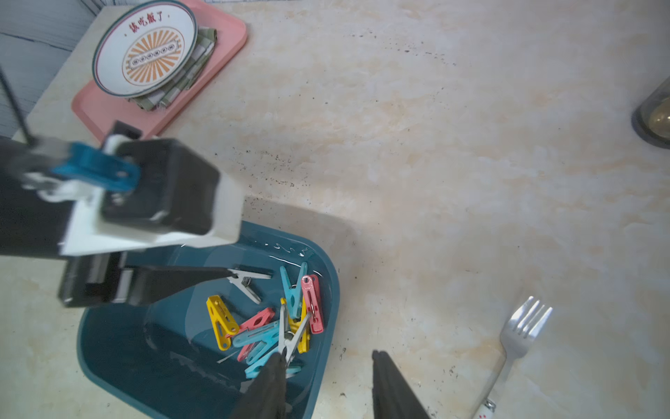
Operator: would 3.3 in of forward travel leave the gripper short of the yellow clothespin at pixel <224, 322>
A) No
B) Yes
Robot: B
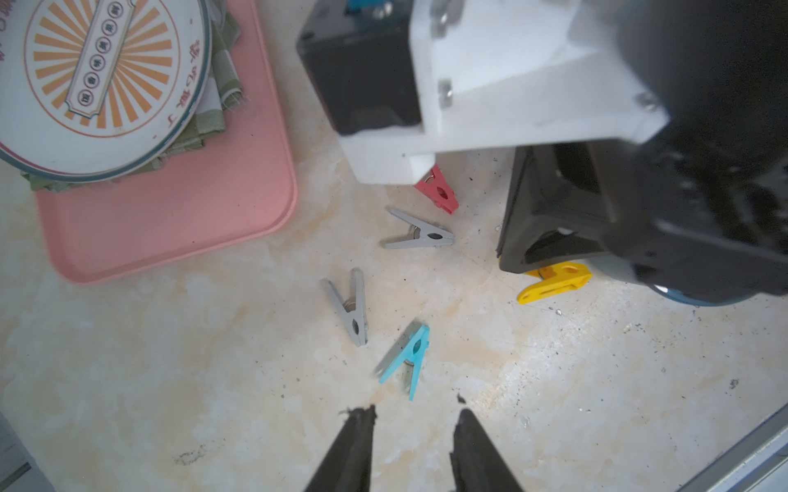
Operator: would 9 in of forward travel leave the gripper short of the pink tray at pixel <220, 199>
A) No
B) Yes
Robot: A
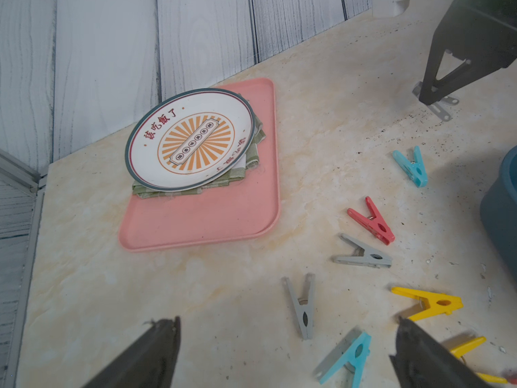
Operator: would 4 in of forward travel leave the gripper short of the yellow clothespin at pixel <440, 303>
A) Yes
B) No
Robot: B
